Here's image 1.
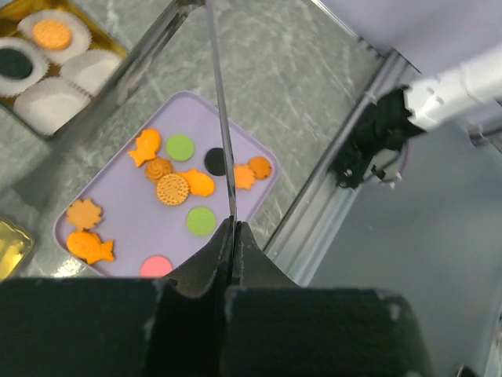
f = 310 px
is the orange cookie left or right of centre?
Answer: left
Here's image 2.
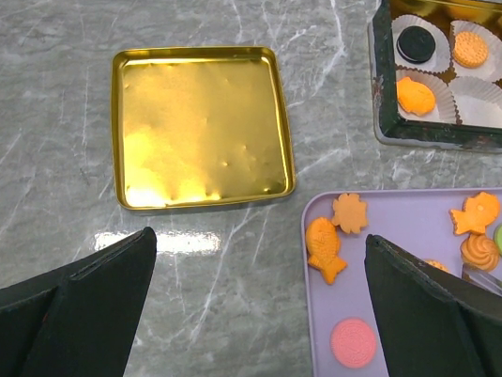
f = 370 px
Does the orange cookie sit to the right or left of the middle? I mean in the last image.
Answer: right
